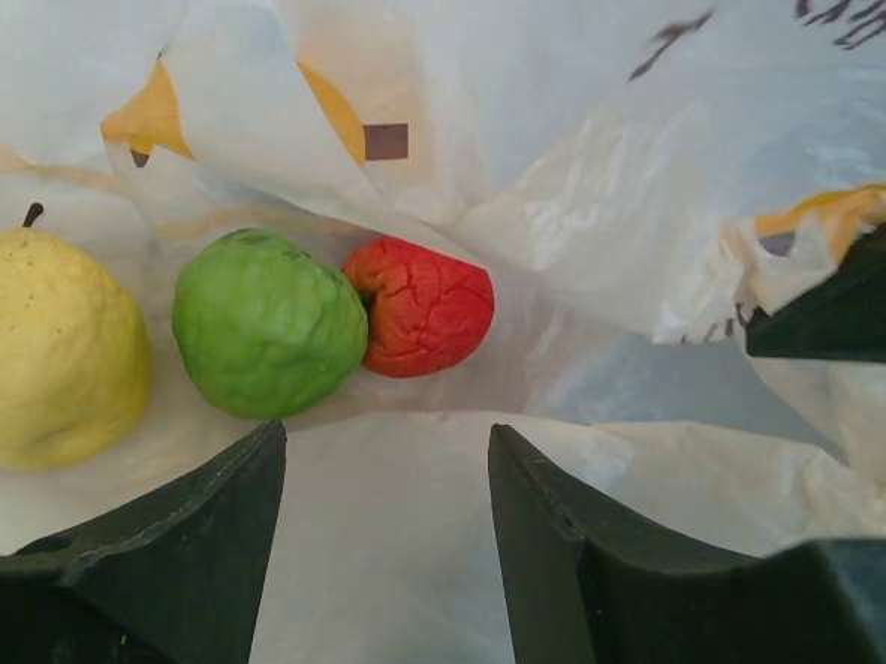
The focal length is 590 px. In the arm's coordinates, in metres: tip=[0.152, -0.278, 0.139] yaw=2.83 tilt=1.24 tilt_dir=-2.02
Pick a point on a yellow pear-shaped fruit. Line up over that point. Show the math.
Yellow pear-shaped fruit: at (39, 352)
Going straight down, the gripper lands at: (299, 495)
Offset right in the image ~ -0.095 m
Offset up in the image ~ 0.034 m
Image right, in the arm's axes = (cos(yaw), sin(yaw)) = (cos(2.83), sin(2.83)) = (-0.952, 0.307)
Image up, in the arm's axes = (-sin(yaw), cos(yaw)) = (-0.307, -0.952)
Move = offset right * image right + offset up * image up = -0.095 * (-0.952, 0.307) + 0.034 * (-0.307, -0.952) = (0.080, -0.062) m
Goal = tip + move = (0.152, -0.278) + (0.080, -0.062) = (0.232, -0.340) m
Distance to move = sqrt(0.080**2 + (-0.062)**2) = 0.101 m
Lined up before moving (within 0.02 m)? 0.101 >= 0.02, so no
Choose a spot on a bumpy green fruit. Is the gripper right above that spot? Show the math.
Bumpy green fruit: at (268, 322)
Going straight down, the gripper lands at: (299, 495)
Offset right in the image ~ -0.026 m
Offset up in the image ~ 0.051 m
Image right, in the arm's axes = (cos(yaw), sin(yaw)) = (cos(2.83), sin(2.83)) = (-0.952, 0.307)
Image up, in the arm's axes = (-sin(yaw), cos(yaw)) = (-0.307, -0.952)
Move = offset right * image right + offset up * image up = -0.026 * (-0.952, 0.307) + 0.051 * (-0.307, -0.952) = (0.009, -0.057) m
Goal = tip + move = (0.152, -0.278) + (0.009, -0.057) = (0.161, -0.335) m
Distance to move = sqrt(0.009**2 + (-0.057)**2) = 0.058 m
Lined up (within 0.02 m)? 0.058 >= 0.02, so no
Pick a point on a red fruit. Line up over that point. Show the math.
Red fruit: at (428, 299)
Going straight down, the gripper lands at: (299, 495)
Offset right in the image ~ 0.036 m
Offset up in the image ~ 0.070 m
Image right, in the arm's axes = (cos(yaw), sin(yaw)) = (cos(2.83), sin(2.83)) = (-0.952, 0.307)
Image up, in the arm's axes = (-sin(yaw), cos(yaw)) = (-0.307, -0.952)
Move = offset right * image right + offset up * image up = 0.036 * (-0.952, 0.307) + 0.070 * (-0.307, -0.952) = (-0.056, -0.056) m
Goal = tip + move = (0.152, -0.278) + (-0.056, -0.056) = (0.096, -0.334) m
Distance to move = sqrt((-0.056)**2 + (-0.056)**2) = 0.079 m
Lined up before moving (within 0.02 m)? 0.079 >= 0.02, so no
